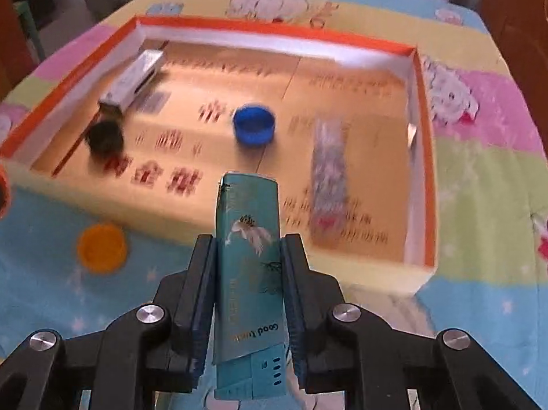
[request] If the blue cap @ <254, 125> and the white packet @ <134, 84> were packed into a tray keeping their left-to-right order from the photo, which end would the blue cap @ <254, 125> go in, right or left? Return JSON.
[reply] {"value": "right"}
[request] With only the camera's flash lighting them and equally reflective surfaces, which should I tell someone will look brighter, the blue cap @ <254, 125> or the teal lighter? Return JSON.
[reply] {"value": "the teal lighter"}
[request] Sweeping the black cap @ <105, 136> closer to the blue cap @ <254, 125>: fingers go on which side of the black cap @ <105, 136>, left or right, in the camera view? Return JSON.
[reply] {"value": "left"}
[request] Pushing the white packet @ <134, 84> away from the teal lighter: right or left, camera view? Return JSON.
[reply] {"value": "left"}
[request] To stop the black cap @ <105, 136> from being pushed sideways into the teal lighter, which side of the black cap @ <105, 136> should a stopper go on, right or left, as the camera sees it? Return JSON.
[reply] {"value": "right"}
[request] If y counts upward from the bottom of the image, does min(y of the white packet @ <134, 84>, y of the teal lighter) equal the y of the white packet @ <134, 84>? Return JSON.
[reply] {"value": "no"}
